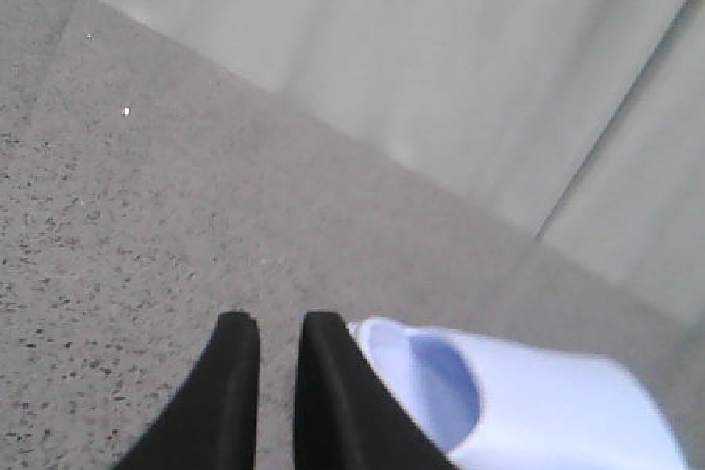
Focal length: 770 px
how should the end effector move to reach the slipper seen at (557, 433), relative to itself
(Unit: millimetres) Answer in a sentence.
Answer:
For the jaws to reach the slipper seen at (557, 433), they need to travel 100 mm to the right, 121 mm down and 126 mm forward.
